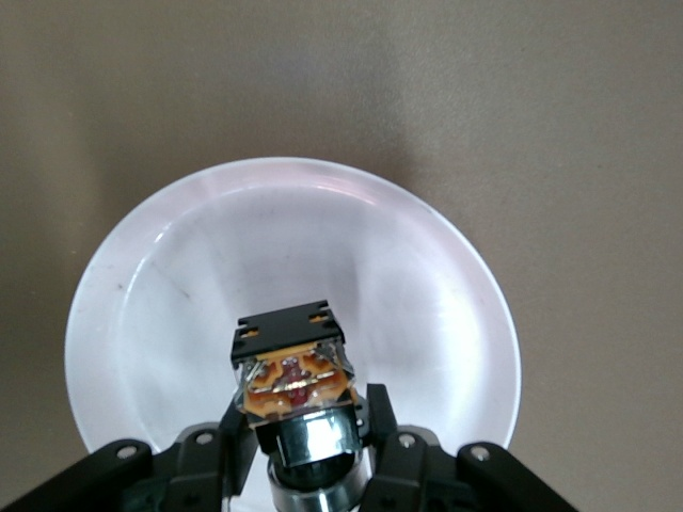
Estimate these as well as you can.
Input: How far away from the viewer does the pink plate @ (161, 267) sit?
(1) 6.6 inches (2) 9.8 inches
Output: (1)
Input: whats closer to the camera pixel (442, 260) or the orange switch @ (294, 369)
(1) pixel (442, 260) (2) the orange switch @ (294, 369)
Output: (2)
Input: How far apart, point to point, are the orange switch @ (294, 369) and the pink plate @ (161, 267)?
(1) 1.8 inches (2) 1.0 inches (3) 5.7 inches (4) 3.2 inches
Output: (4)
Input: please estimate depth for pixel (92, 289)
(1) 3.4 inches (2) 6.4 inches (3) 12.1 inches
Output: (2)
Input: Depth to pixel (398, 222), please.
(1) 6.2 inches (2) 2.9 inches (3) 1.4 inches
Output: (1)
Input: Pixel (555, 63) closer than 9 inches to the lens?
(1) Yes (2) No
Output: (1)
